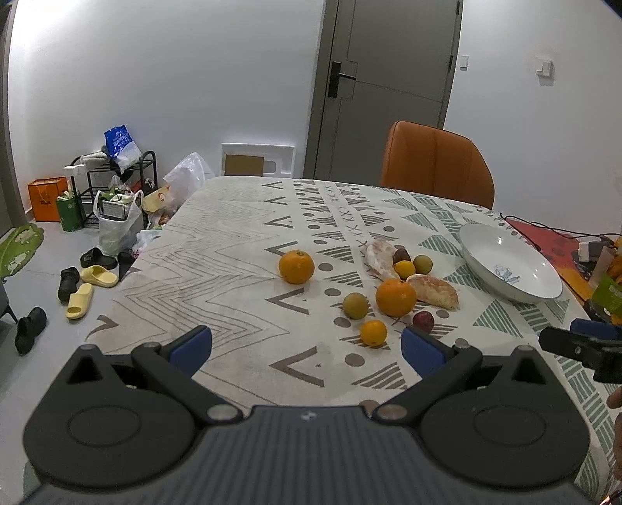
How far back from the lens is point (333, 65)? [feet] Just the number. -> 4.8
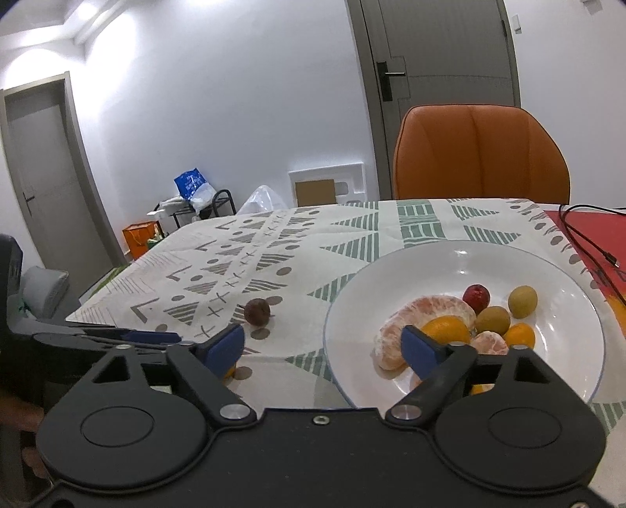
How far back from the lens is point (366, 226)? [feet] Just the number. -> 1.3
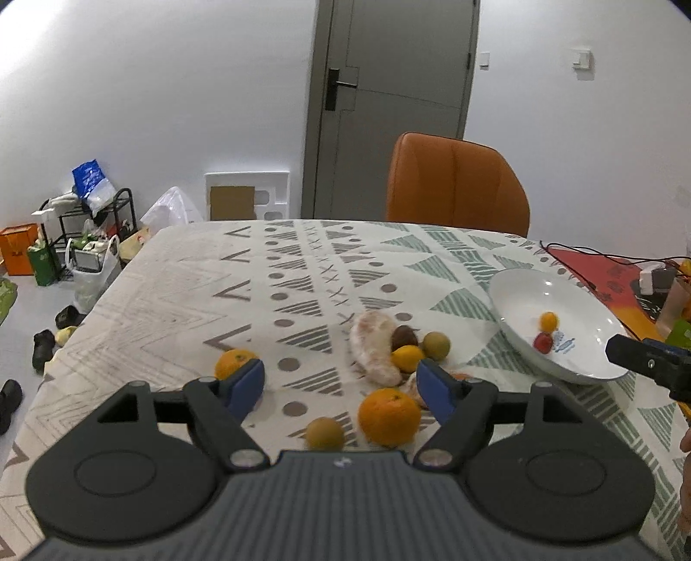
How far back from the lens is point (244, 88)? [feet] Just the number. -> 4.4
